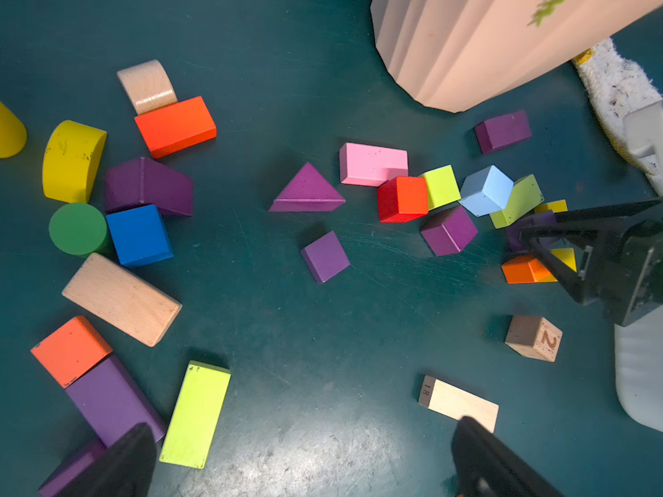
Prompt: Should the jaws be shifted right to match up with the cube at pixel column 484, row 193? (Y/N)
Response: Y.

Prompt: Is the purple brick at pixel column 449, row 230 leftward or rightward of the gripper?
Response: Right.

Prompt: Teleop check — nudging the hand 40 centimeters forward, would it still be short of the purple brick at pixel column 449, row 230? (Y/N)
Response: N.

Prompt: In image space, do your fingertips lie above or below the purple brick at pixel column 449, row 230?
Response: Below.

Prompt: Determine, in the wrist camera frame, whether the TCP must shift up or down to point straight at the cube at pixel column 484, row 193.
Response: Up.

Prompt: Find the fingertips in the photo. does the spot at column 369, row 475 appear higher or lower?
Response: Lower.

